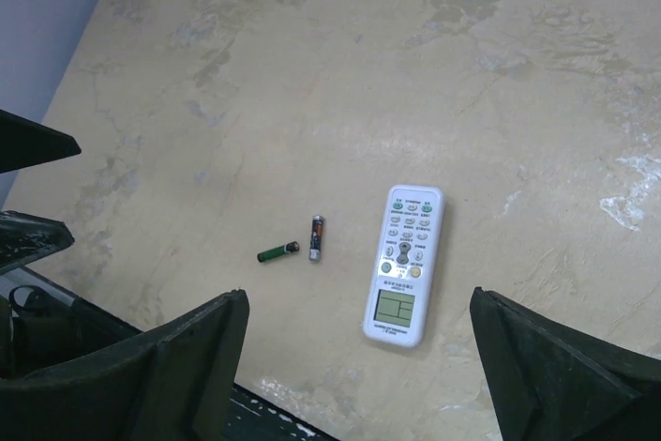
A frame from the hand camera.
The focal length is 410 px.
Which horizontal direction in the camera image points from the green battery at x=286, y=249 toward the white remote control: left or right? right
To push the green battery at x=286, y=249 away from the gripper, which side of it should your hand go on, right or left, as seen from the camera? right
